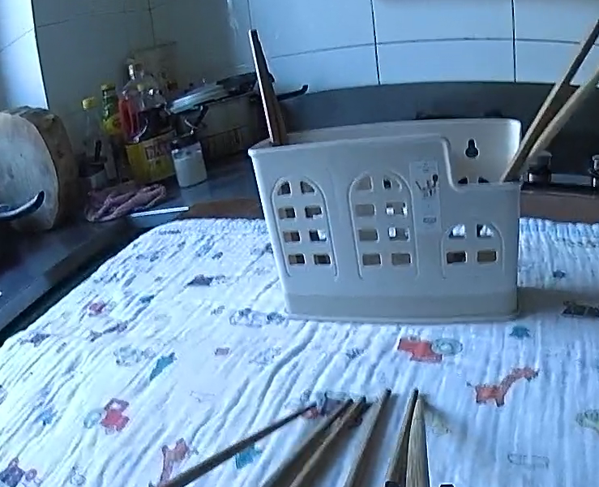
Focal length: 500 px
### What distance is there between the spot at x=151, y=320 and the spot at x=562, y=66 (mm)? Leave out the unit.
1036

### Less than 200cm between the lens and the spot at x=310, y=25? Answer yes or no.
Yes.

